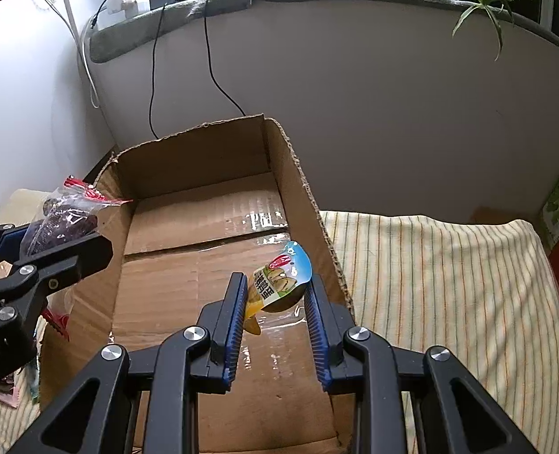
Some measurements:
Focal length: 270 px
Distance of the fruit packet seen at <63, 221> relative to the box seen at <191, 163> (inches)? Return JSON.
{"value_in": 6.6}

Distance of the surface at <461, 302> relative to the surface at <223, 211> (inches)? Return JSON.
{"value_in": 8.4}

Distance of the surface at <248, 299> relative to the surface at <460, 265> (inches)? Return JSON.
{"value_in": 6.7}

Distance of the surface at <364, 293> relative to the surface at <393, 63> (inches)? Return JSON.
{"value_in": 15.2}

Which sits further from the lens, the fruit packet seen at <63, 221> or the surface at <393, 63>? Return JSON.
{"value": "surface at <393, 63>"}

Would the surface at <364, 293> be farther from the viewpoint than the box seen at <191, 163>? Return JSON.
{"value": false}

